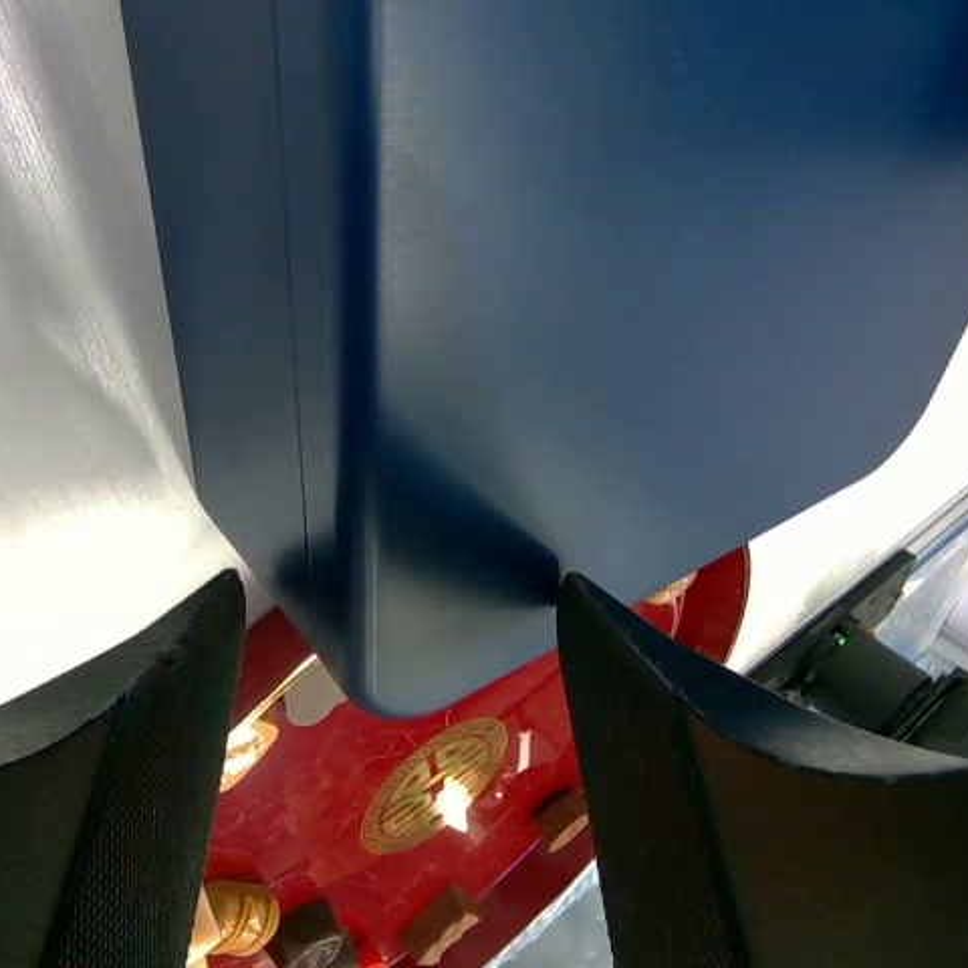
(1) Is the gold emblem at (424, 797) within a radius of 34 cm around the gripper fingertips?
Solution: yes
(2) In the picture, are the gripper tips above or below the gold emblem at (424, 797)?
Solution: above
